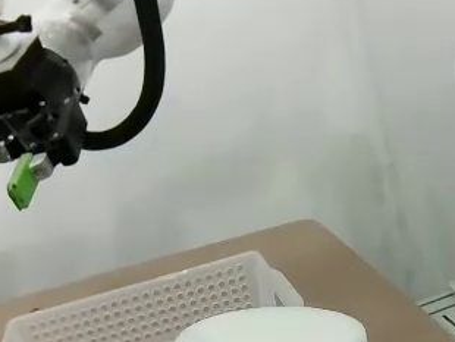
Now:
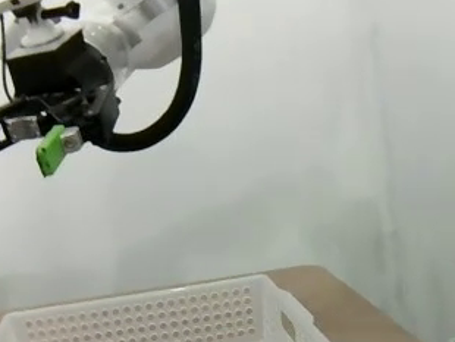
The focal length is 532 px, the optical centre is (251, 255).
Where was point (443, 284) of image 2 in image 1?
[444, 212]
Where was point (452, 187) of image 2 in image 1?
[446, 115]
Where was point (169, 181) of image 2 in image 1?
[159, 139]
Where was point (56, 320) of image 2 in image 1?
[58, 320]
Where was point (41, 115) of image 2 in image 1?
[9, 139]
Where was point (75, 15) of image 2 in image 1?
[28, 29]
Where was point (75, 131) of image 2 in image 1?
[43, 158]
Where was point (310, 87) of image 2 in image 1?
[291, 28]
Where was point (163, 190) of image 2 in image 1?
[154, 148]
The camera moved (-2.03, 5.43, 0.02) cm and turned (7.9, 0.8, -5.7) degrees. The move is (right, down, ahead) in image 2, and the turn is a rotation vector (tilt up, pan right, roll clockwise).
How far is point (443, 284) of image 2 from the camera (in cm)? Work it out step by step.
Match in image 1: (444, 212)
Lens distortion: too large to triangulate
Depth by eye: about 158.1 cm
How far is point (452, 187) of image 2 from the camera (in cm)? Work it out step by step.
Match in image 1: (446, 115)
Lens distortion: too large to triangulate
Depth by eye: about 150.8 cm
